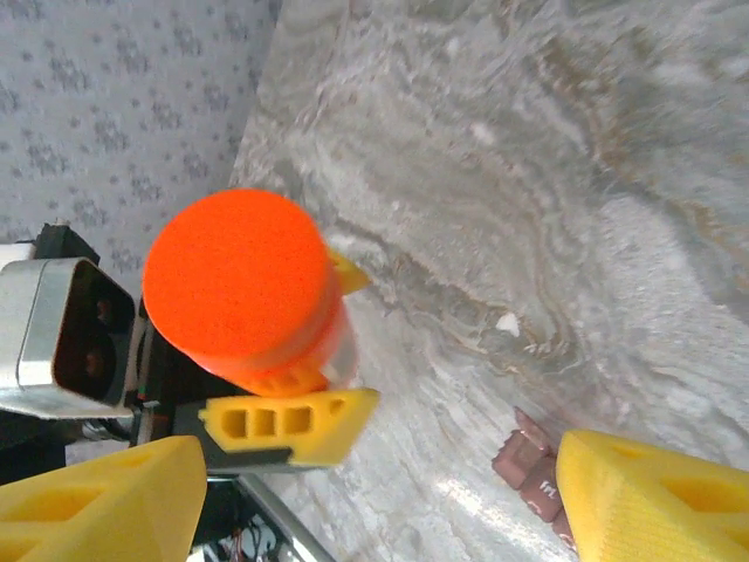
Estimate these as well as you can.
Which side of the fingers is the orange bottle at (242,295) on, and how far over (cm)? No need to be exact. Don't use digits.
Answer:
left: four centimetres
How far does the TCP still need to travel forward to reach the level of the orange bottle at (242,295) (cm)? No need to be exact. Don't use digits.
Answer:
four centimetres
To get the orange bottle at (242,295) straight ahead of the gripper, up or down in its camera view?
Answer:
up
